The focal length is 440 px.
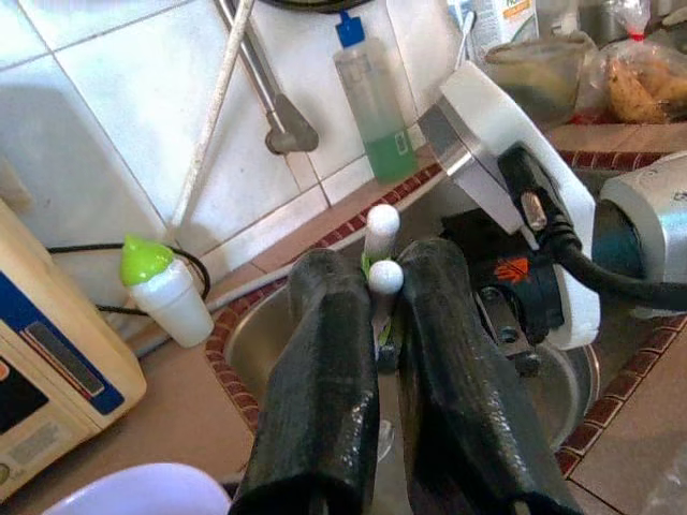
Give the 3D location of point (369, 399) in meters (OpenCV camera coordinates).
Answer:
(0.003, 0.020, 0.060)

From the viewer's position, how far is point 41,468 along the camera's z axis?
29.6 cm

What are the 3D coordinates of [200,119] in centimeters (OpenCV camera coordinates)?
(-15.8, -15.2, 46.9)

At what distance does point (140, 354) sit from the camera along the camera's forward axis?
1.378 ft

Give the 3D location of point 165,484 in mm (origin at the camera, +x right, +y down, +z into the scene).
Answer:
(-88, 110, 211)

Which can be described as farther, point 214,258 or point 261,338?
point 214,258

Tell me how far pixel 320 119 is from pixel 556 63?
288mm

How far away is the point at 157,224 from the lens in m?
0.462

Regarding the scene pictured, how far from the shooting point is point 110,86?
0.420m

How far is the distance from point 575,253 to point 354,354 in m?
0.081

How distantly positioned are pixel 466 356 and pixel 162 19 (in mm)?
497

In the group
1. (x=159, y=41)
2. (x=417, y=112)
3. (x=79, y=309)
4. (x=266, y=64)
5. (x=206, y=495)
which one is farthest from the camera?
(x=417, y=112)

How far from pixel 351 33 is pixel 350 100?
7.5 centimetres

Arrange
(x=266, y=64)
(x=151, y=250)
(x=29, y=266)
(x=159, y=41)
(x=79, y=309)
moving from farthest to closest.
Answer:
(x=266, y=64) > (x=159, y=41) > (x=151, y=250) > (x=79, y=309) > (x=29, y=266)

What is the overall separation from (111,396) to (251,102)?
13.37 inches

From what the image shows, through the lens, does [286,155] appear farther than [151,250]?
Yes

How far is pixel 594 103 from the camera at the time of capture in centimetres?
50.6

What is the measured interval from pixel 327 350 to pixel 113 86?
46.0 cm

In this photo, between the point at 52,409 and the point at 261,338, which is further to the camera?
the point at 261,338

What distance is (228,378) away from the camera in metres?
0.356

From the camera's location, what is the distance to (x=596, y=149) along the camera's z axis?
453 millimetres

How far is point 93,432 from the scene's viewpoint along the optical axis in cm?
31.3

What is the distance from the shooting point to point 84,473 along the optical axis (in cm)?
31.3
